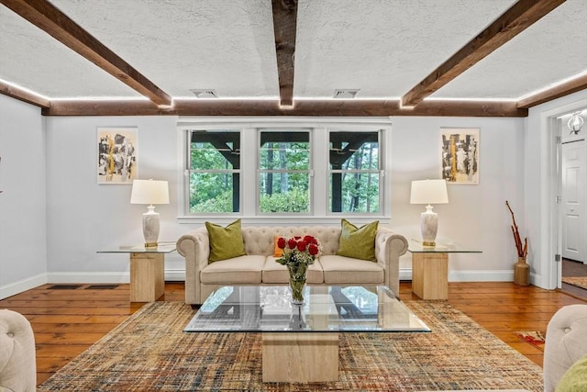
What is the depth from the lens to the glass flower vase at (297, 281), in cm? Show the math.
Opposite edges: (298, 263), (293, 303)
Real size parallel to the image plane ≈ 29.2 cm
Size in pixels = sqrt((298 - 293)^2 + (303 - 263)^2) = 40 px
Focal length ≈ 350 px
Distance from the camera = focal length * real size / size in pixels = 350 * 29.2 / 40 = 255.5 cm
